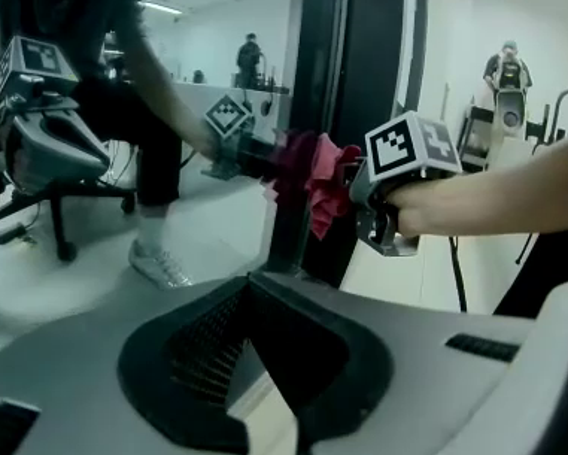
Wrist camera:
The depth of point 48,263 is 48.9cm.
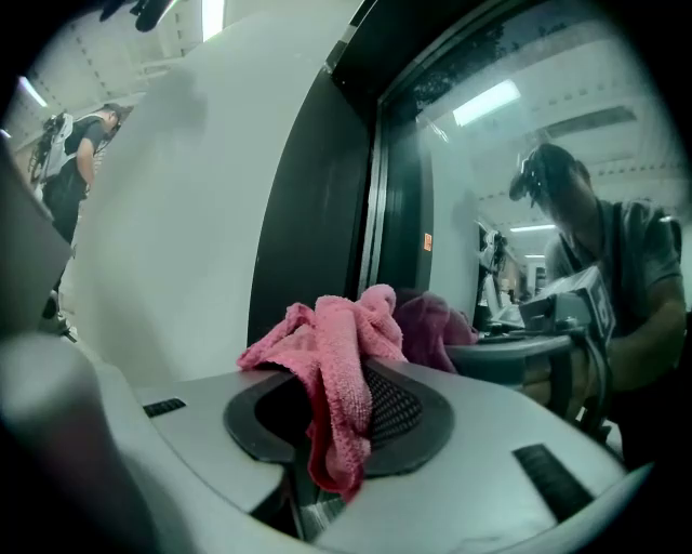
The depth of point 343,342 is 8.4cm.
